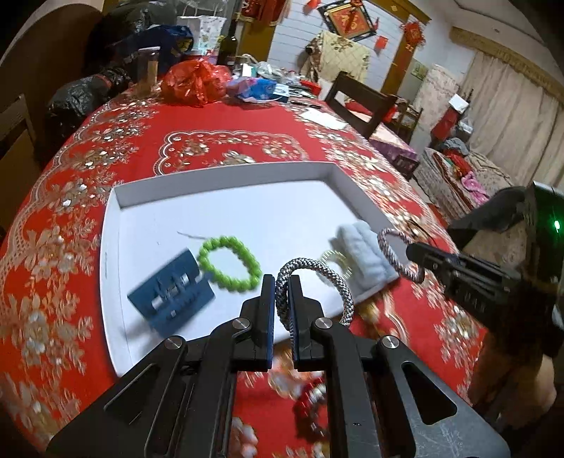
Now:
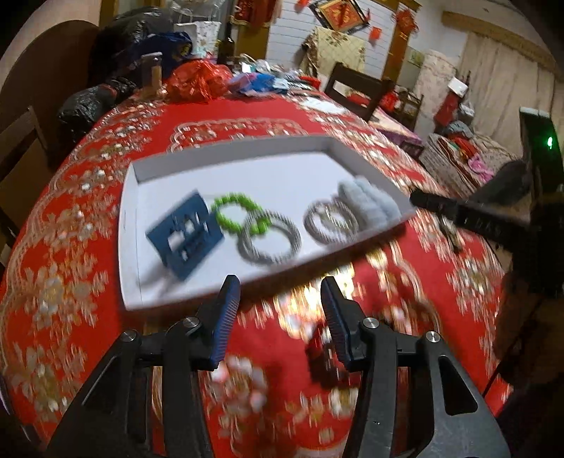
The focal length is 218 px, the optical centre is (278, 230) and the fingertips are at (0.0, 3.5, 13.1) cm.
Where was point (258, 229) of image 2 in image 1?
[250, 283]
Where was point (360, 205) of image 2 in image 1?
[358, 255]
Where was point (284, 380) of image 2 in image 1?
[273, 435]
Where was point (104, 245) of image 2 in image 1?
[86, 283]
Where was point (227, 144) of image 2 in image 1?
[220, 168]
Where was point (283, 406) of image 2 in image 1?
[271, 455]
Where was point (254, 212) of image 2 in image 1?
[246, 261]
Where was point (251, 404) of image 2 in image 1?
[242, 454]
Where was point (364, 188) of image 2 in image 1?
[364, 235]
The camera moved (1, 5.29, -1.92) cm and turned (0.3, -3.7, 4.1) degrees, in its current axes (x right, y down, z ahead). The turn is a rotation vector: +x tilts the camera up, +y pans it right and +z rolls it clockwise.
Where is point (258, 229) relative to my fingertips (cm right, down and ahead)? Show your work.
Same point in image 1: (250, 283)
Lens distortion: small
Without the rotation = (250, 283) rotated by (-0.3, 3.7, -4.1) degrees = (268, 285)
Shift in y = 285 − 229 = 56 px
Pixels from centre = 285 − 230 = 55 px
Depth = (focal length × move down − pixels from centre × move ahead) / shift = (218 × 5.29 − 55 × (-1.92)) / 56 = (1153.22 − (-105.6)) / 56 = 1258.82 / 56 = 22.5 cm
Right of the camera = (x − centre x) × depth / focal length = (258 − 278) × 22.5 / 218 = -2.1 cm
Down from the camera = (y − centre y) × depth / focal length = (229 − 230) × 22.5 / 218 = -0.1 cm
From the fingertips = (right, down, depth) − fingertips = (-2.1, -0.1, 22.5) − (0.0, 3.5, 13.1) = (-2.1, -3.6, 9.4) cm
Between the fingers? no
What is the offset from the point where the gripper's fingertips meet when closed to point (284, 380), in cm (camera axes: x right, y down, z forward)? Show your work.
Same point in image 1: (273, 435)
Lens distortion: too large to triangulate
Depth ≈ 13.4 cm
Right of the camera ≈ 0.5 cm
Down from the camera ≈ 11.1 cm
From the fingertips = (right, down, depth) − fingertips = (0.5, 11.1, 13.4) − (0.0, 3.5, 13.1) = (0.5, 7.6, 0.3) cm
Between the fingers? no
